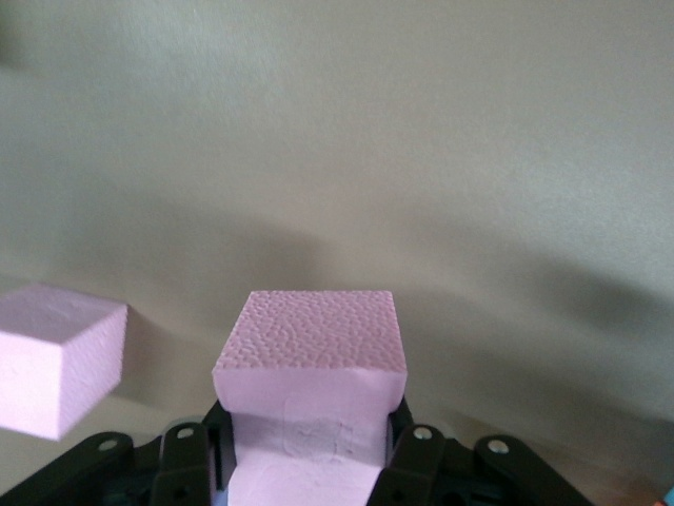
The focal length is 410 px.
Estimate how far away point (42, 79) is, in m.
0.234
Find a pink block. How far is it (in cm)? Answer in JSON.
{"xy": [61, 336], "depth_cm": 21.7}
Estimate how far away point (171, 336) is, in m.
0.270
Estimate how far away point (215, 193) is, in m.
0.243
